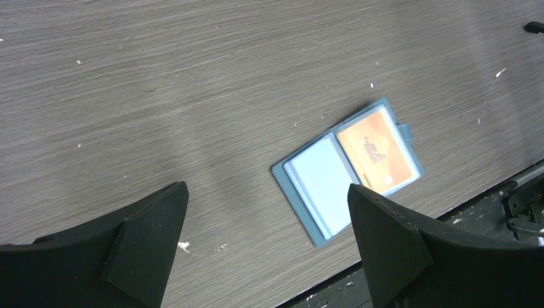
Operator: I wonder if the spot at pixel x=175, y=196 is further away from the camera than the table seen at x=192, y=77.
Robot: no
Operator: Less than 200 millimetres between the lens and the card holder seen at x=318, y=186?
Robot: no
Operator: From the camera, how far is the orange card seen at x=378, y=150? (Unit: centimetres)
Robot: 30.8 centimetres
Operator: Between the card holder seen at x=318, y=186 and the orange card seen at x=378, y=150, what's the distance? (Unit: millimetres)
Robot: 81 millimetres
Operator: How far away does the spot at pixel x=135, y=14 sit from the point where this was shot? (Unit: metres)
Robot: 0.256 metres
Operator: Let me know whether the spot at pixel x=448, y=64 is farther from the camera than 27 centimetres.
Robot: yes
